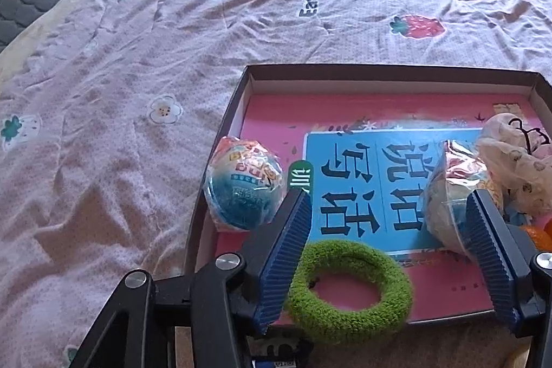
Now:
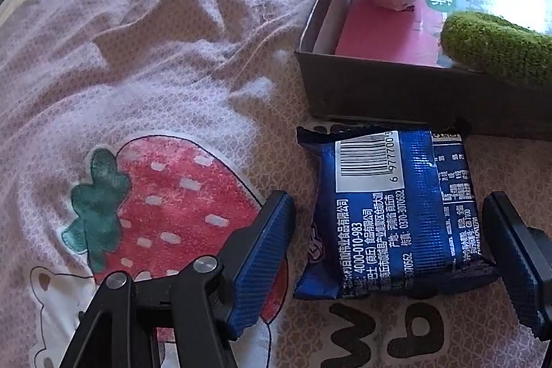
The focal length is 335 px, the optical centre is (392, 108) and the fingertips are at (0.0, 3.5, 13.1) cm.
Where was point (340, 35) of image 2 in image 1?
[215, 251]
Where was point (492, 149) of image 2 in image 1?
[331, 355]
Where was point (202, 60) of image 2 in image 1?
[120, 268]
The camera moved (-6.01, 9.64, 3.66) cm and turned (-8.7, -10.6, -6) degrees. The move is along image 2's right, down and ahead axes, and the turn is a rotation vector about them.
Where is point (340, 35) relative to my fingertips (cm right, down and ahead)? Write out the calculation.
Match in image 1: (215, 251)
Lens distortion: too large to triangulate
Depth ≈ 17.7 cm
Right of the camera ≈ -2.8 cm
Down from the camera ≈ -4.0 cm
From the fingertips = (right, down, depth) - fingertips = (-2.8, -4.0, 17.7) - (0.0, 3.5, 13.1) = (-2.8, -7.5, 4.6) cm
Between the fingers? no
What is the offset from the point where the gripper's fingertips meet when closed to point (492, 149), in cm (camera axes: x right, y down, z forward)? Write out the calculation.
Match in image 1: (331, 355)
Lens distortion: too large to triangulate
Depth ≈ 14.1 cm
Right of the camera ≈ 4.4 cm
Down from the camera ≈ 1.8 cm
From the fingertips = (right, down, depth) - fingertips = (4.4, 1.8, 14.1) - (0.0, 3.5, 13.1) = (4.4, -1.7, 1.0) cm
Between the fingers? maybe
